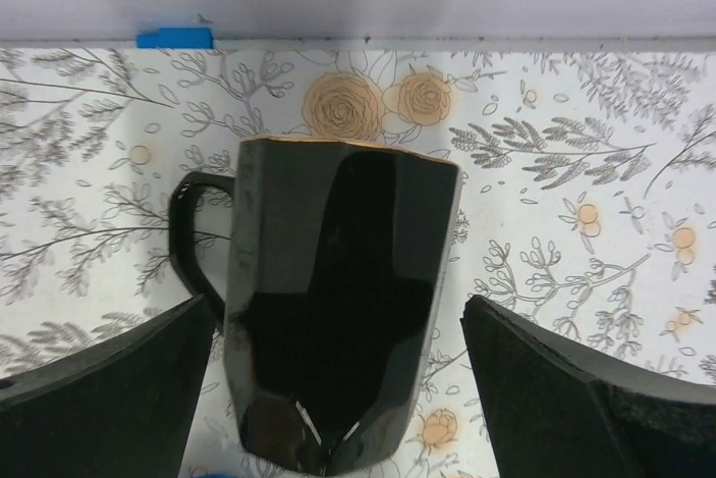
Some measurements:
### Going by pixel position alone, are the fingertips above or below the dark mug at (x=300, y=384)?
above

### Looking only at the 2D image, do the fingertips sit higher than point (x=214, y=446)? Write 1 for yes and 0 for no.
1

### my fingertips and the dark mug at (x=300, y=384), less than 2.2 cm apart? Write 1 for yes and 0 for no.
0

